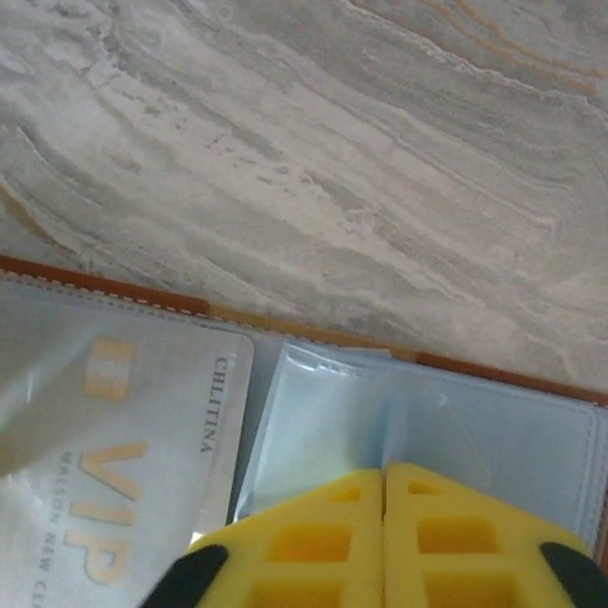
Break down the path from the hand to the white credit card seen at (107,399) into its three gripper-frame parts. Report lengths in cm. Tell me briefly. The fingertips need to go 5.3 centimeters left, 1.5 centimeters up and 0.8 centimeters forward.
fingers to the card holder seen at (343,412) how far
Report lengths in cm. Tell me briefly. About 1.7 centimeters straight-line.
